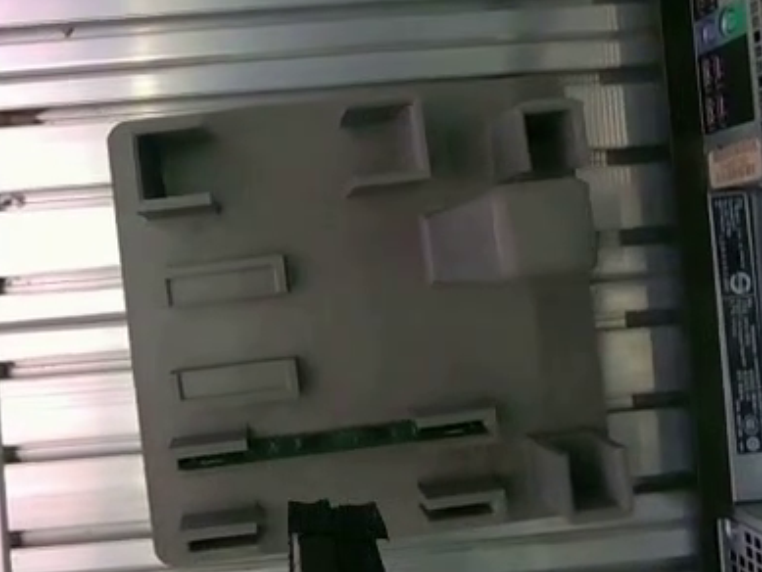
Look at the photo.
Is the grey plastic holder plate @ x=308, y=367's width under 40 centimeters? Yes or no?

Yes.

